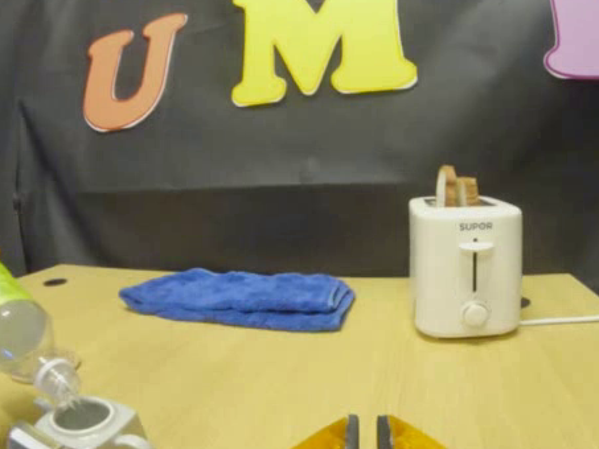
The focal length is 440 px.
Q1. Find the distance between the surface at x=516, y=289 and the camera.
A1. 430 mm

Q2. how far is it the white toaster at x=466, y=264 to the folded blue cloth at x=239, y=299
A2. 325 mm

Q3. Quick one: the folded blue cloth at x=239, y=299 nearer the lens than the surface at x=175, y=373?
A3. No

Q4. I'd like the distance from the camera to the surface at x=265, y=131.
A4. 780 mm

